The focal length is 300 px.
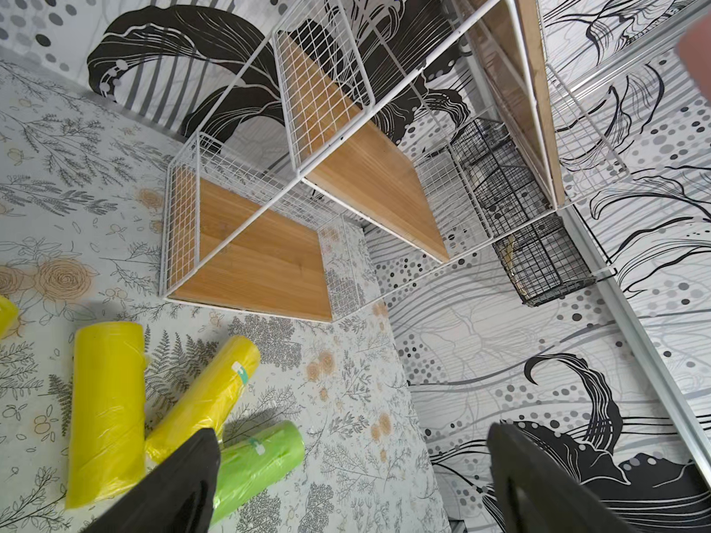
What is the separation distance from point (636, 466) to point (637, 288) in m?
0.289

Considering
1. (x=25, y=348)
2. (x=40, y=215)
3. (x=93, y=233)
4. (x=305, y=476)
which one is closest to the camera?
(x=25, y=348)

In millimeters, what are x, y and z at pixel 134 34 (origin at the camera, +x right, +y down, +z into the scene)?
(-276, -271, 371)

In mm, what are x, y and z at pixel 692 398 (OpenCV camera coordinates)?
(552, 203, 500)

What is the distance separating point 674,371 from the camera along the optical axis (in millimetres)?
517

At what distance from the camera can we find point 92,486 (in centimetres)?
21.9

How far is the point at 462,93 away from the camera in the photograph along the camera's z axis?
60.1 centimetres

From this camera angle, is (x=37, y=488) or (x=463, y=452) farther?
(x=463, y=452)

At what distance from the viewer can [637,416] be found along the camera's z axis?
53.6 cm

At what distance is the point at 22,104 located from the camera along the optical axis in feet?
1.042

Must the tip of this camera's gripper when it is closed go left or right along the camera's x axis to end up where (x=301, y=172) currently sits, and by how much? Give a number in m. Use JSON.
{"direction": "left", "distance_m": 0.041}

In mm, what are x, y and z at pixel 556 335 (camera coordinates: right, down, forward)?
(412, 132, 624)

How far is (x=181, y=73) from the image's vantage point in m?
0.423

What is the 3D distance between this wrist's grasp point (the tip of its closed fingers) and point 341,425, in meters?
0.452

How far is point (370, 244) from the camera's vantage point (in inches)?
36.70

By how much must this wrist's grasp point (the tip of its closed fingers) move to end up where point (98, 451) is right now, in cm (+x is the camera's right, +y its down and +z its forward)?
(-19.8, 8.4, 13.3)

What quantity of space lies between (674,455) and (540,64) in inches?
25.71

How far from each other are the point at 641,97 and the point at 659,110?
0.042 metres

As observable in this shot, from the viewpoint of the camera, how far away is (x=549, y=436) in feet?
1.976

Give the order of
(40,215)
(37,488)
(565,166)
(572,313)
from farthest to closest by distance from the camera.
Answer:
(565,166), (572,313), (40,215), (37,488)

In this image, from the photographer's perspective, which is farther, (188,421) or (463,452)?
(463,452)

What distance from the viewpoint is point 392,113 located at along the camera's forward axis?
0.600 metres

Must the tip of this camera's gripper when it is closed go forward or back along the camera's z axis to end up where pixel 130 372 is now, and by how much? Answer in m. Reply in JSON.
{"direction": "forward", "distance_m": 0.169}

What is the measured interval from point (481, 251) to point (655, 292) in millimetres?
311

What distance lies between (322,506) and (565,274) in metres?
0.577

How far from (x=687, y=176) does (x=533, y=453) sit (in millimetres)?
754

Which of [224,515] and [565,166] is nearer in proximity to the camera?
[224,515]
